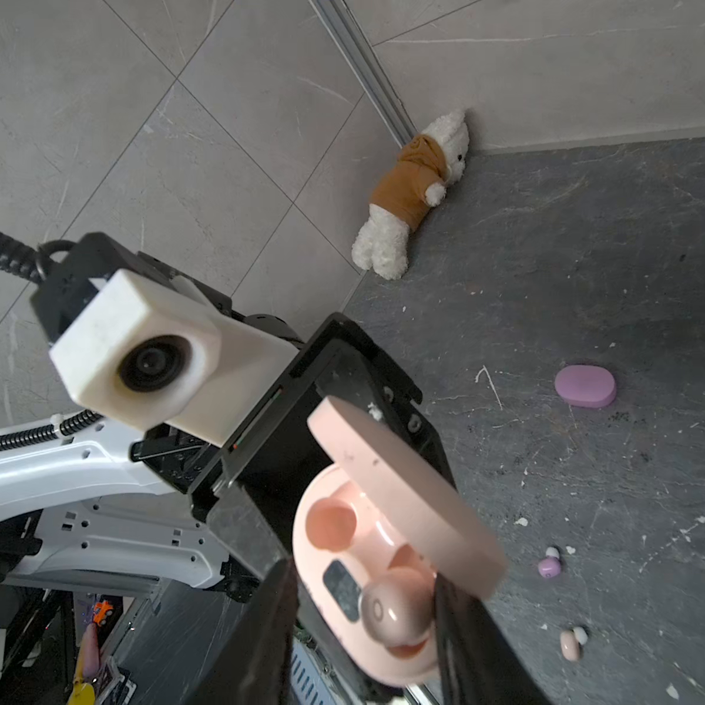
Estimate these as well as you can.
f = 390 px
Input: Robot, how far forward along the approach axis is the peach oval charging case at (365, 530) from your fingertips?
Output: 16 mm
